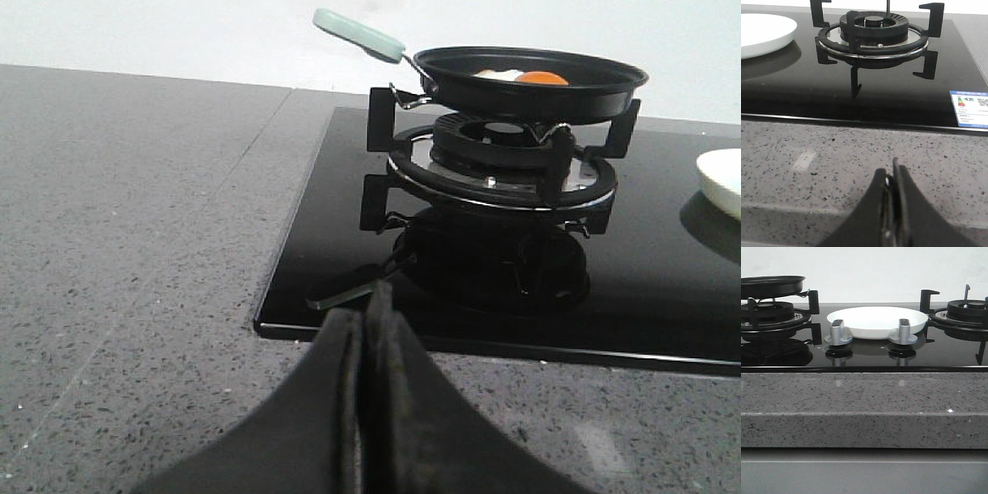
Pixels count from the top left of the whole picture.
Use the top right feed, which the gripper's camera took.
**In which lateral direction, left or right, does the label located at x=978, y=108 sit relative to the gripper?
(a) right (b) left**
a

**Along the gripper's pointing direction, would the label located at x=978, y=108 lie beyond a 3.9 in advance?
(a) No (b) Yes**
b

